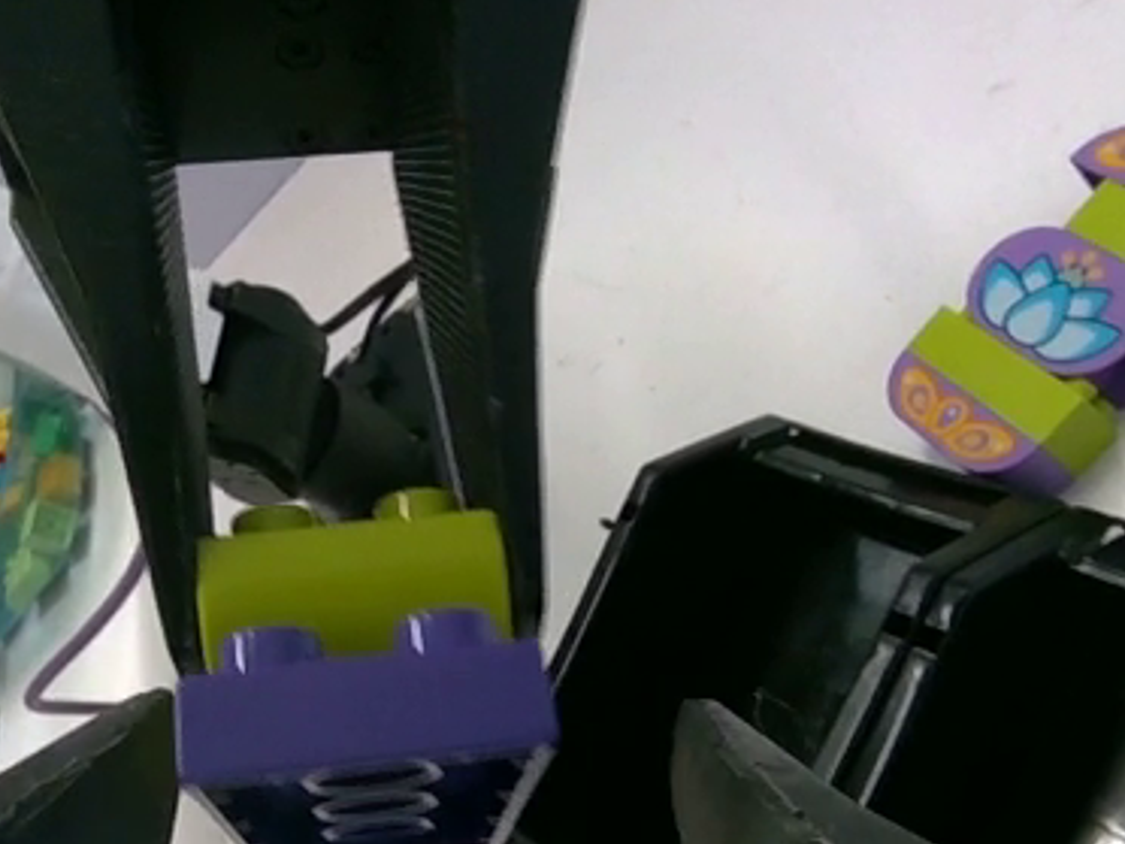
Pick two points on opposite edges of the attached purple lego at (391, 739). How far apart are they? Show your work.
Real size: about 3.2 cm
Opposite edges: (178, 758), (555, 725)
Size in pixels = sqrt((555 - 178)^2 + (758 - 725)^2) = 378 px
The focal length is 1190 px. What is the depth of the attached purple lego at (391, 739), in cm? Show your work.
Depth = focal length * real size / size in pixels = 1190 * 3.2 / 378 = 10.1 cm
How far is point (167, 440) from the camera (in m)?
0.12
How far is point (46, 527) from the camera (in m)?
0.89
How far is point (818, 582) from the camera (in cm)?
43.1
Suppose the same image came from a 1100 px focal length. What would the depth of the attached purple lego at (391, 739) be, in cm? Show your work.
Depth = focal length * real size / size in pixels = 1100 * 3.2 / 378 = 9.3 cm
